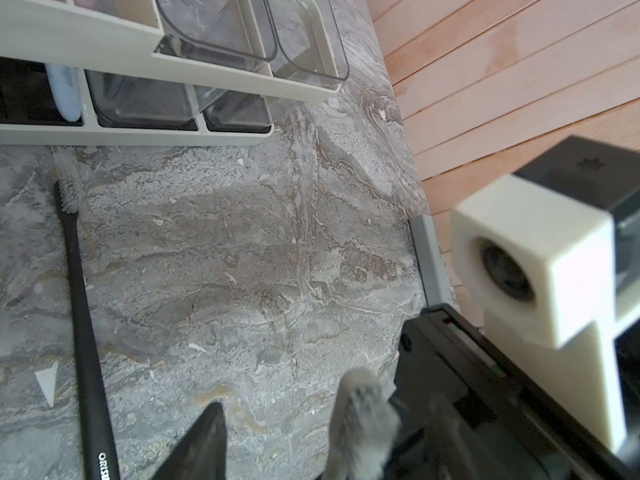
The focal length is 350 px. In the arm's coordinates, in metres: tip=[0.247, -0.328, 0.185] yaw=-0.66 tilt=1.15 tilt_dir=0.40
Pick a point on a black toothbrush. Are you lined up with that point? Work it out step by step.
Black toothbrush: at (102, 474)
Spot straight below the gripper: (326, 411)
Offset right in the picture ≈ 0.006 m (measured parallel to the ground, though from here the point appears left of the landing spot)
Offset up in the picture ≈ -0.031 m
Picture right, in the arm's axes = (cos(yaw), sin(yaw)) = (cos(-0.66), sin(-0.66)) = (0.790, -0.613)
Picture up, in the arm's axes = (-sin(yaw), cos(yaw)) = (0.613, 0.790)
Move = offset right * picture right + offset up * picture up = 0.006 * (0.790, -0.613) + (-0.031) * (0.613, 0.790) = (-0.014, -0.028) m
New position = tip + move = (0.247, -0.328) + (-0.014, -0.028) = (0.233, -0.356) m
Distance to move = sqrt((-0.014)^2 + (-0.028)^2) = 0.031 m
Lined up (within 0.02 m)? 0.031 >= 0.02, so no
